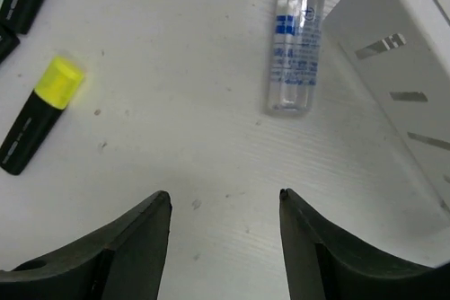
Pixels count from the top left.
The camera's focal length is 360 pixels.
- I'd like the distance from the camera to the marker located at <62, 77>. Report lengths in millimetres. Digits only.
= 263
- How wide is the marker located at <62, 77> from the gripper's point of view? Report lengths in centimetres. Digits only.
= 2.6
